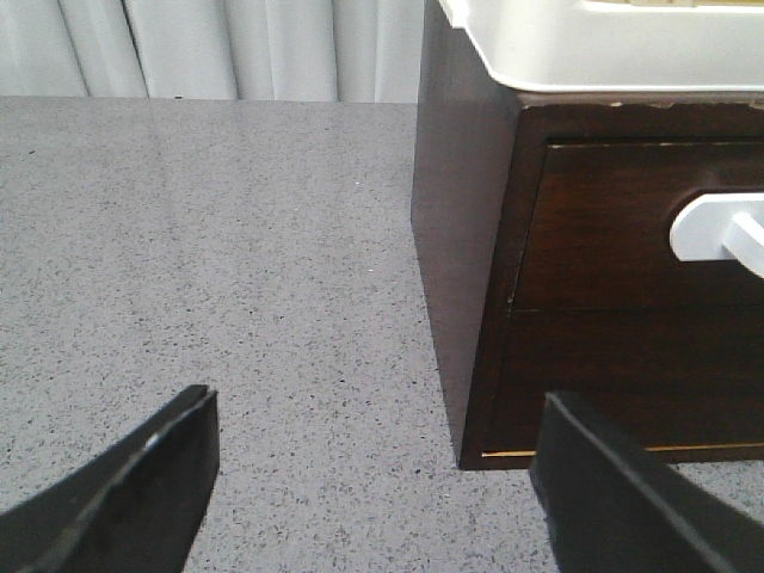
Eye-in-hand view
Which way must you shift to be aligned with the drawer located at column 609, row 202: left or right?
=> Confirmed: right.
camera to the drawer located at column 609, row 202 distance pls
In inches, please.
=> It's 9 inches away.
